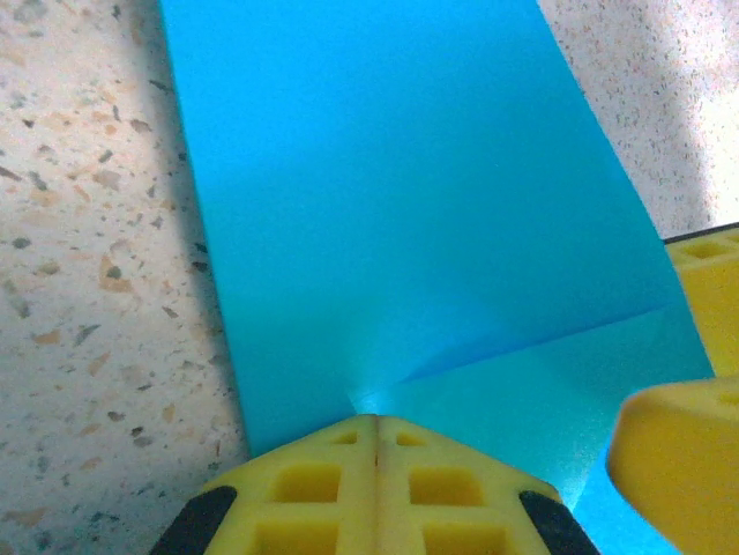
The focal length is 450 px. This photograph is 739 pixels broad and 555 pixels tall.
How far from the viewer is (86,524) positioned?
0.214ft

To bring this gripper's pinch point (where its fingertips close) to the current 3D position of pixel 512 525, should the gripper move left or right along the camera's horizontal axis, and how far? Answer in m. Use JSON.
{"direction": "right", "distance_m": 0.017}

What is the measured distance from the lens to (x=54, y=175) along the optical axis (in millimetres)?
64

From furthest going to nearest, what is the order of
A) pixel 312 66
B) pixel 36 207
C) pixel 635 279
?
pixel 635 279 → pixel 312 66 → pixel 36 207

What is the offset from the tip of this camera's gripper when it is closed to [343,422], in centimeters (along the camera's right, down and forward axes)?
(-0.6, -0.6, -0.7)

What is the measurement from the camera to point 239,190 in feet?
0.253

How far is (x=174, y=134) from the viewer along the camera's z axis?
74mm

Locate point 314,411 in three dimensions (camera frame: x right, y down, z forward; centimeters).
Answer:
(-1.0, 2.5, 8.5)

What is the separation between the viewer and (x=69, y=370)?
0.064 meters

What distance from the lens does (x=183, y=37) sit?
71mm

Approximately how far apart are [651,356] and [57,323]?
0.115 meters

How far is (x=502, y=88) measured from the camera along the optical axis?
11.4 cm

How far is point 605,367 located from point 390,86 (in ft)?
0.258

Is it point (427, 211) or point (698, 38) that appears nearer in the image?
point (427, 211)

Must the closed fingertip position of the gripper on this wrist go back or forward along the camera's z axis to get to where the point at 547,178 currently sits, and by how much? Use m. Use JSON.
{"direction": "forward", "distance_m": 0.030}

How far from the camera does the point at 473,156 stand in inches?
4.30

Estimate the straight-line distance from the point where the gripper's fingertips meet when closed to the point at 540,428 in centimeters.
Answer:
4.0

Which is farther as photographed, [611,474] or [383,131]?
[383,131]

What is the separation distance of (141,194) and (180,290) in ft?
0.054

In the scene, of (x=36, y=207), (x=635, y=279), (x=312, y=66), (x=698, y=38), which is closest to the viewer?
(x=36, y=207)

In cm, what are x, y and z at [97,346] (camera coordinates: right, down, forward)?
(-4.1, 1.0, 6.7)

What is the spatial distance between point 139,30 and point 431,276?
71 millimetres

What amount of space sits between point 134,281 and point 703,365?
117 mm

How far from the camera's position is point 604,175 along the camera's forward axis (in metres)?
0.133

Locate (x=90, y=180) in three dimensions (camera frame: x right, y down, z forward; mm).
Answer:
(-41, -14, 66)
